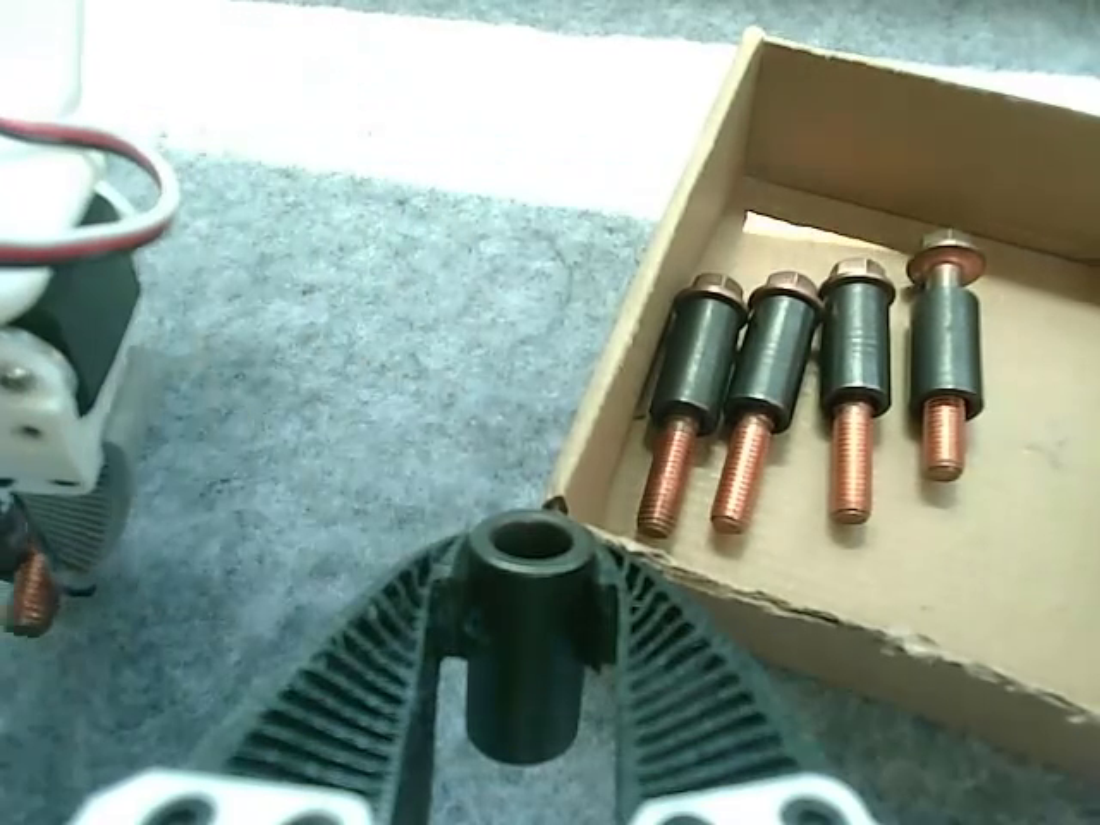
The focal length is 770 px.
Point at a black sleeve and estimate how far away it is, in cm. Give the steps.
Position in the image: (525, 645)
Opposite edges: (534, 511), (534, 763)
Span in pixels = 763 - 511 = 252 px
True span ~ 4.0 cm
Distance = focal length * true span / span in pixels = 770 * 4.0 / 252 = 12.2 cm
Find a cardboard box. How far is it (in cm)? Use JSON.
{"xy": [1014, 191], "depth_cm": 22.5}
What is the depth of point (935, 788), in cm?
16.6
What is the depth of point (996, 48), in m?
0.289
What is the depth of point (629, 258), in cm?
23.9
